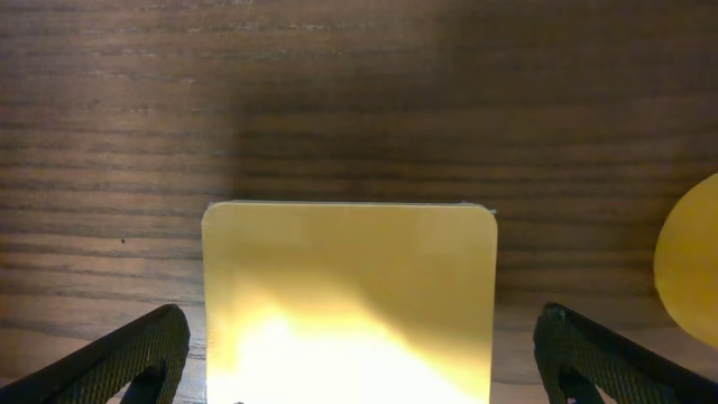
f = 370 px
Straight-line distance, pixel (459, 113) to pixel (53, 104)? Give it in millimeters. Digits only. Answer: 125
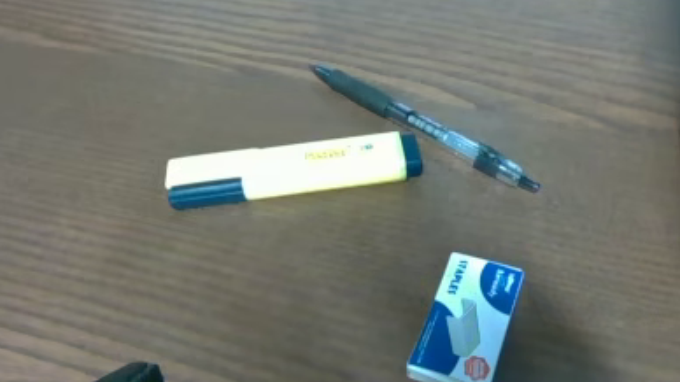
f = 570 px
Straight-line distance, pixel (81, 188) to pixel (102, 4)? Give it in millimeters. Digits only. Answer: 158
